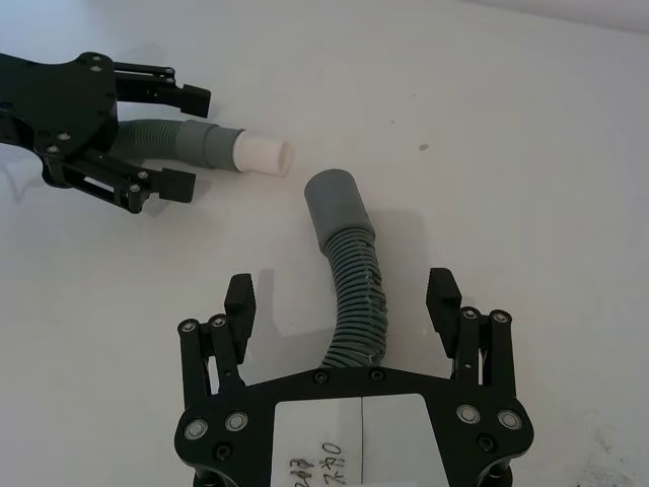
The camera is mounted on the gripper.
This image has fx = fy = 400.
<question>in the picture how much farther away the point at (94, 213) is than the point at (80, 101)</question>
<answer>1.7 in</answer>
<question>distance camera the smooth cuff located at (335, 202)</question>
<answer>7.0 in</answer>
<question>From the camera's point of view, is the point at (86, 289) or the point at (591, 329) farther away?</question>
<answer>The point at (86, 289)</answer>
